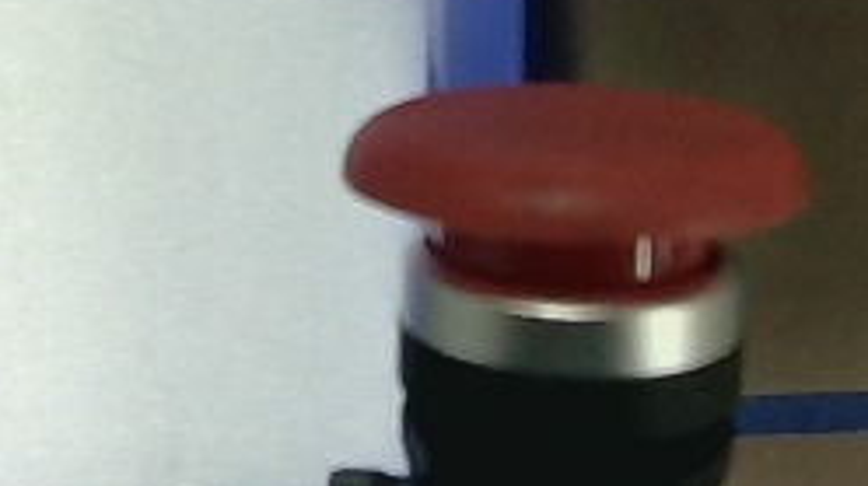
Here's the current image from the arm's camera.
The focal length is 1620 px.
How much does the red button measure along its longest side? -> About 3.9 centimetres
